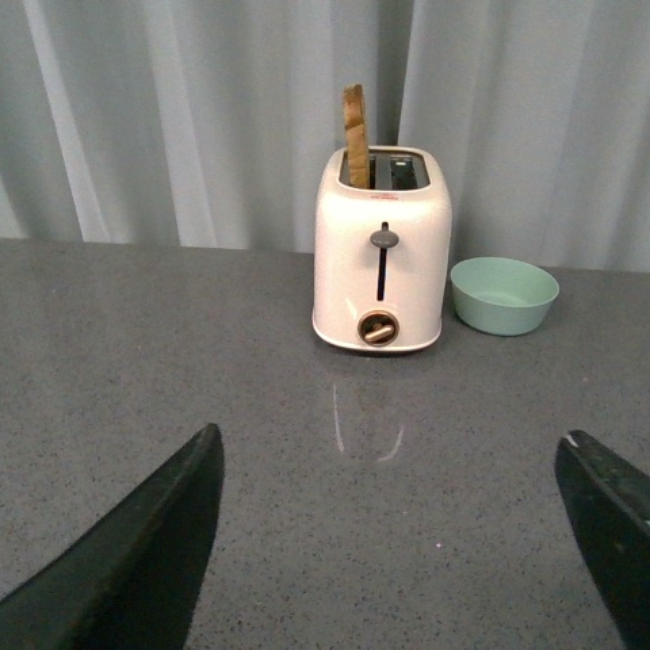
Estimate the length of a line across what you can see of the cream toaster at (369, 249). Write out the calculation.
True size: about 12.5 cm
Edge pixels: (314, 247), (448, 252)
Apparent size = sqrt((448 - 314)^2 + (252 - 247)^2) = 134 px
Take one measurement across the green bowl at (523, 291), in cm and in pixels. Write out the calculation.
True size: about 11.4 cm
Edge pixels: (454, 296), (555, 296)
Apparent size = 555 - 454 = 101 px
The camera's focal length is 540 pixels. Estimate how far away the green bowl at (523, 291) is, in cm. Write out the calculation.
Distance from the camera = focal length * true size / apparent size = 540 * 11.4 / 101 = 61.0 cm
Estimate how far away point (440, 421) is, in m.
0.47
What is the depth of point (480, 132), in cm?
68.2
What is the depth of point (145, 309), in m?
0.64
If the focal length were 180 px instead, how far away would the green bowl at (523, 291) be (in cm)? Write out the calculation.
Distance from the camera = focal length * true size / apparent size = 180 * 11.4 / 101 = 20.3 cm
